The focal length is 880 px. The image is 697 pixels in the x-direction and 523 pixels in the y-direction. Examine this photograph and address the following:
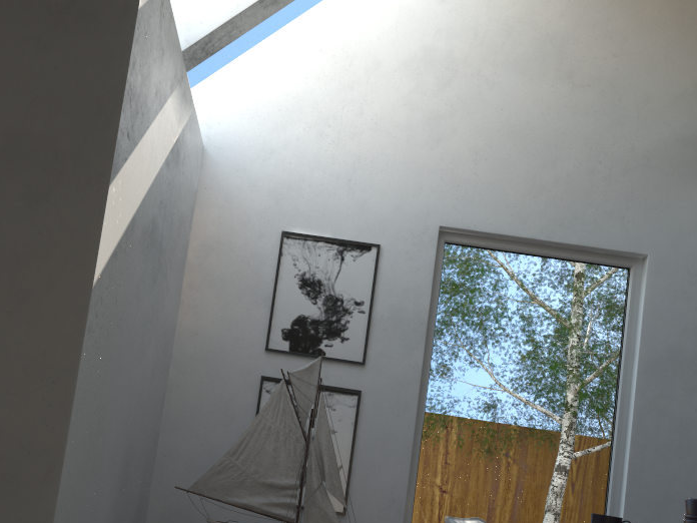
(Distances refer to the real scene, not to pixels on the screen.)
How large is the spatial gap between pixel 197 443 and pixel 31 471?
182 centimetres

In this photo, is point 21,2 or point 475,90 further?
point 475,90

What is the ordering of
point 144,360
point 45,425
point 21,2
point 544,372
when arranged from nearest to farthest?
point 45,425 → point 21,2 → point 144,360 → point 544,372

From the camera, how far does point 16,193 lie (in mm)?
2344

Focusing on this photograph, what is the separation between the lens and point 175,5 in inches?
132

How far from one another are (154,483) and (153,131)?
178cm

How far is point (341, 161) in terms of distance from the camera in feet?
14.2

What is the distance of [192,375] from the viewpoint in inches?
159

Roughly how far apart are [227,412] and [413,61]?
194cm

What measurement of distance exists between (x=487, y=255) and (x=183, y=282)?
58.0 inches

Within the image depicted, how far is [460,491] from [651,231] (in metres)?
1.53

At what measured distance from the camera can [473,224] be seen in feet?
14.1

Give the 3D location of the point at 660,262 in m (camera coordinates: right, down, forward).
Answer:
(1.45, 0.02, 4.35)

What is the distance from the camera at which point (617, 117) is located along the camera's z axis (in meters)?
4.49

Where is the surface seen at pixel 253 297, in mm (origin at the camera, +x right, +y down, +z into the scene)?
(-450, 168, 4148)

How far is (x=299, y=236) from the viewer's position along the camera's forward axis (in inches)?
166

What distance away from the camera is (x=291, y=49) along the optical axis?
443cm

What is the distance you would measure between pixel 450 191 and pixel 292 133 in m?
0.80

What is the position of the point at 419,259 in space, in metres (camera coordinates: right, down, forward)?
(0.33, 0.00, 4.25)

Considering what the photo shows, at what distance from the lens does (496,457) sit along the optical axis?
13.7 ft

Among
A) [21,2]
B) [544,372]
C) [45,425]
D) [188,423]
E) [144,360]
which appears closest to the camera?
[45,425]

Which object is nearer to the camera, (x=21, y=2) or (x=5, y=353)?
(x=5, y=353)

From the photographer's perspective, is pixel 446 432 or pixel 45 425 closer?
pixel 45 425
